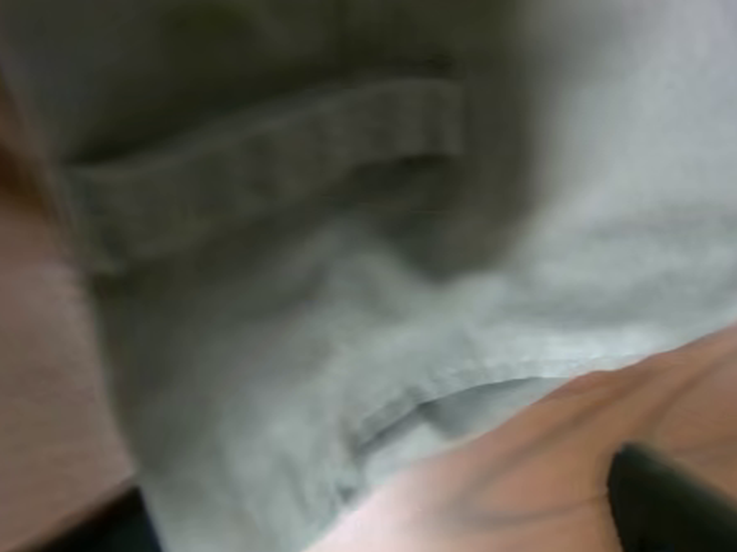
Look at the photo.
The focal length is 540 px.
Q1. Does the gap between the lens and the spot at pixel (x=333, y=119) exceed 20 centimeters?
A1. No

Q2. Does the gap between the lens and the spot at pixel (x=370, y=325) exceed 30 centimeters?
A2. No

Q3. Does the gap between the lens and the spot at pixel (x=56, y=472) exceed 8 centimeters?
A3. Yes

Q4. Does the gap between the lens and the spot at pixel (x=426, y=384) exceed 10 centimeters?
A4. Yes

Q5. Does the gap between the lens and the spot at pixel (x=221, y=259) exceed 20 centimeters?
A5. No

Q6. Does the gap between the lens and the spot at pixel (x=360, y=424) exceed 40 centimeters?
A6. No

